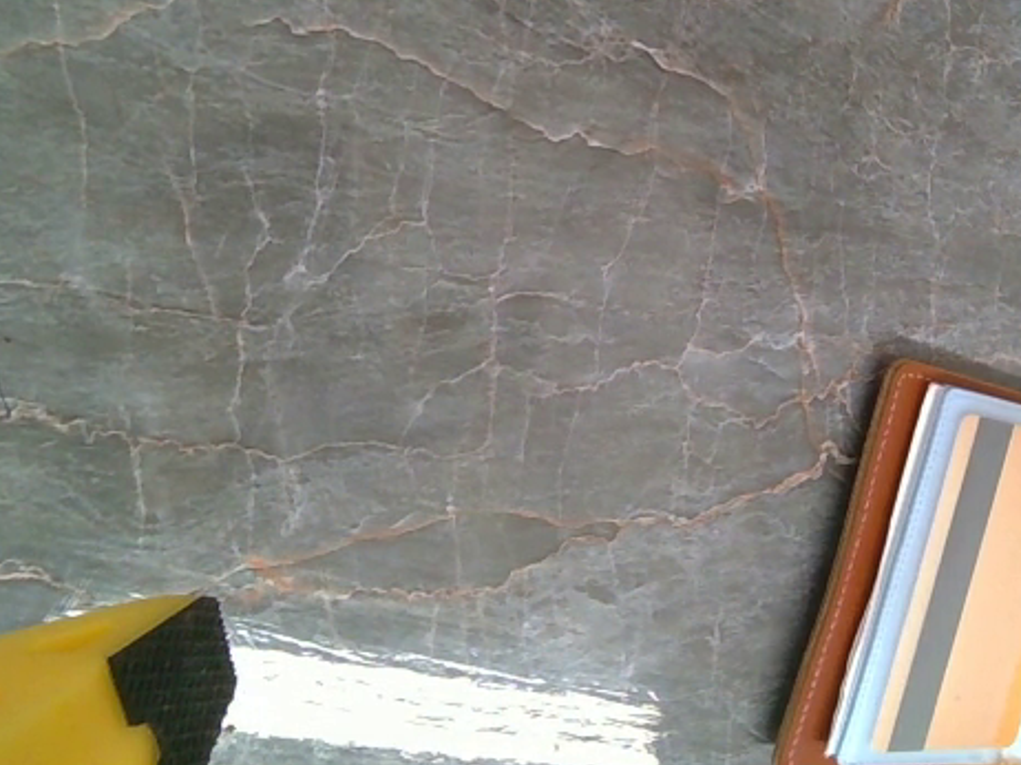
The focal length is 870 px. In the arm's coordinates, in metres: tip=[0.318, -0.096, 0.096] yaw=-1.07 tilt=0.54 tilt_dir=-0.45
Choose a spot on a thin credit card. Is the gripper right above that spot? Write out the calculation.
Thin credit card: at (1017, 480)
Spot straight below the gripper: (463, 438)
Error right in the picture ≈ 0.135 m
Error up in the picture ≈ -0.027 m
Picture right, in the arm's axes = (cos(yaw), sin(yaw)) = (cos(-1.07), sin(-1.07)) = (0.480, -0.877)
Picture up, in the arm's axes = (-sin(yaw), cos(yaw)) = (0.877, 0.480)
Move = error right × picture right + error up × picture up = 0.135 × (0.480, -0.877) + (-0.027) × (0.877, 0.480) = (0.041, -0.131) m
Target = tip + move = (0.318, -0.096) + (0.041, -0.131) = (0.359, -0.227) m
Length of the move = √(0.041² + (-0.131)²) = 0.137 m
Lined up (within 0.02 m)? 0.137 ≥ 0.02, so no
